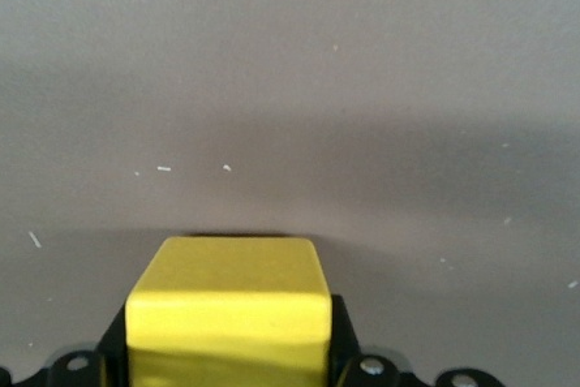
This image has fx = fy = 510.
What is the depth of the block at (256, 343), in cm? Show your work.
Real span: about 5.1 cm
Endpoints: (127, 343), (330, 343)
Apparent span = 330 - 127 = 203 px
Depth = focal length * real span / apparent span = 510 * 5.1 / 203 = 12.8 cm
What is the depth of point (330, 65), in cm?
16.6
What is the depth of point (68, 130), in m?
0.17
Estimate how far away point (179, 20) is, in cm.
16.4
